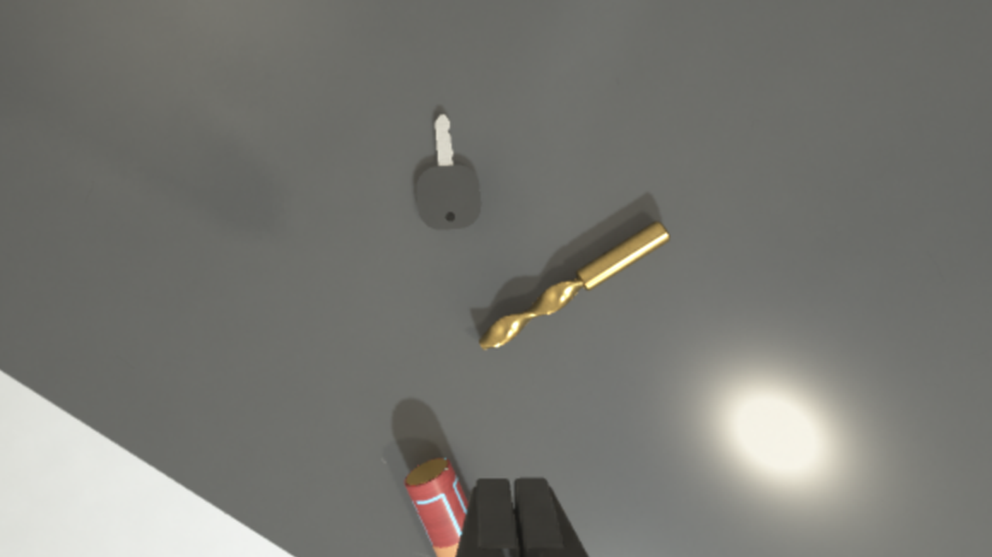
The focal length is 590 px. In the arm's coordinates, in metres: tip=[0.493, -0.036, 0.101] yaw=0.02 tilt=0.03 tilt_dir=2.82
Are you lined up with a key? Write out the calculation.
Key: at (447, 188)
Going straight down, the gripper lands at: (498, 365)
Gap right in the picture ~ -0.020 m
Gap up in the picture ~ 0.076 m
Picture right, in the arm's axes = (cos(yaw), sin(yaw)) = (cos(0.02), sin(0.02)) = (1.000, 0.020)
Picture up, in the arm's axes = (-sin(yaw), cos(yaw)) = (-0.020, 1.000)
Move = gap right * picture right + gap up * picture up = -0.020 * (1.000, 0.020) + 0.076 * (-0.020, 1.000) = (-0.022, 0.076) m
New position = tip + move = (0.493, -0.036) + (-0.022, 0.076) = (0.471, 0.040) m
Length of the move = sqrt((-0.022)**2 + 0.076**2) = 0.079 m
Lined up (within 0.02 m)? 0.079 >= 0.02, so no
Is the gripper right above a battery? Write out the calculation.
Battery: at (438, 506)
Going straight down, the gripper lands at: (498, 365)
Gap right in the picture ~ -0.025 m
Gap up in the picture ~ -0.053 m
Picture right, in the arm's axes = (cos(yaw), sin(yaw)) = (cos(0.02), sin(0.02)) = (1.000, 0.020)
Picture up, in the arm's axes = (-sin(yaw), cos(yaw)) = (-0.020, 1.000)
Move = gap right * picture right + gap up * picture up = -0.025 * (1.000, 0.020) + (-0.053) * (-0.020, 1.000) = (-0.024, -0.053) m
New position = tip + move = (0.493, -0.036) + (-0.024, -0.053) = (0.469, -0.089) m
Length of the move = sqrt((-0.024)**2 + (-0.053)**2) = 0.058 m
Lined up (within 0.02 m)? 0.058 >= 0.02, so no
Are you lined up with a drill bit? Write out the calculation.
Drill bit: at (584, 279)
Going straight down, the gripper lands at: (498, 365)
Gap right in the picture ~ 0.035 m
Gap up in the picture ~ 0.039 m
Picture right, in the arm's axes = (cos(yaw), sin(yaw)) = (cos(0.02), sin(0.02)) = (1.000, 0.020)
Picture up, in the arm's axes = (-sin(yaw), cos(yaw)) = (-0.020, 1.000)
Move = gap right * picture right + gap up * picture up = 0.035 * (1.000, 0.020) + 0.039 * (-0.020, 1.000) = (0.034, 0.040) m
New position = tip + move = (0.493, -0.036) + (0.034, 0.040) = (0.527, 0.004) m
Length of the move = sqrt(0.034**2 + 0.040**2) = 0.052 m
Lined up (within 0.02 m)? 0.052 >= 0.02, so no
